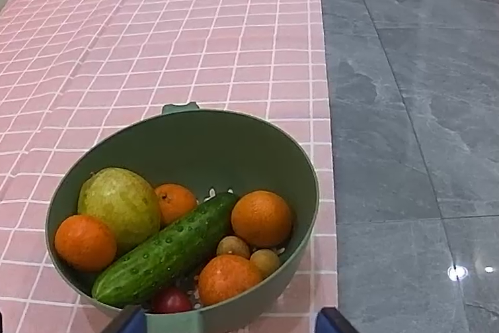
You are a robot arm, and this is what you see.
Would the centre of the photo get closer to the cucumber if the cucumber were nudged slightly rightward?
yes
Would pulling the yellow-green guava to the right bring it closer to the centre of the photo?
yes
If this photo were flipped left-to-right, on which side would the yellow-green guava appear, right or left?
right
